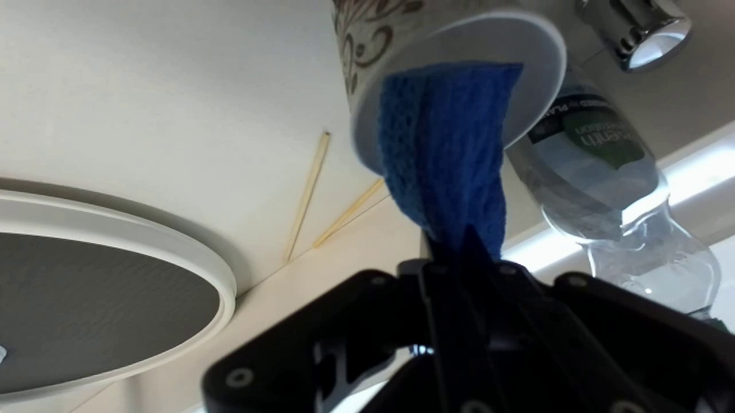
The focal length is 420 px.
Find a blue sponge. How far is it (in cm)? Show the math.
Location: (453, 132)
Edges: (379, 147), (502, 161)
Size in the image = sqrt((502 - 379)^2 + (161 - 147)^2) = 124 px
Actual size ≈ 4.4 cm
Depth = focal length * actual size / size in the image = 420 * 4.4 / 124 = 14.9 cm
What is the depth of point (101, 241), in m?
0.308
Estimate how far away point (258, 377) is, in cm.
8.4
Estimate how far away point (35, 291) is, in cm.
36.5
